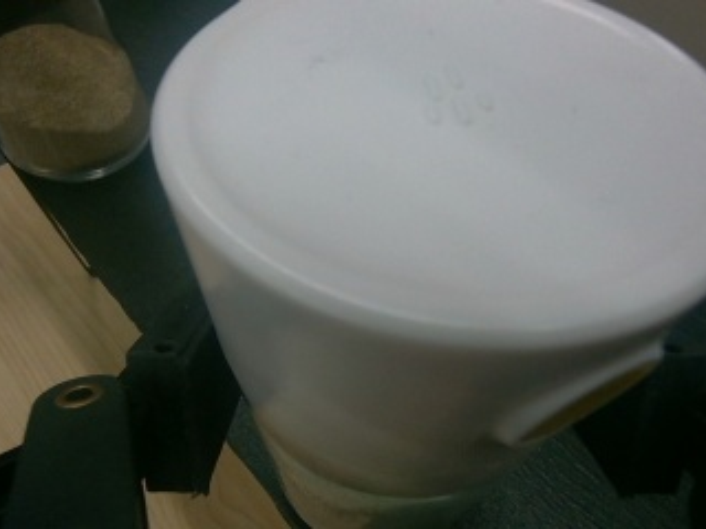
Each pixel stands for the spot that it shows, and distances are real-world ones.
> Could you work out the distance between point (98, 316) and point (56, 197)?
Approximately 0.239 metres.
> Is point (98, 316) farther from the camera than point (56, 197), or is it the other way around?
Point (98, 316).
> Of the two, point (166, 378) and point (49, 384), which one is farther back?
Point (49, 384).
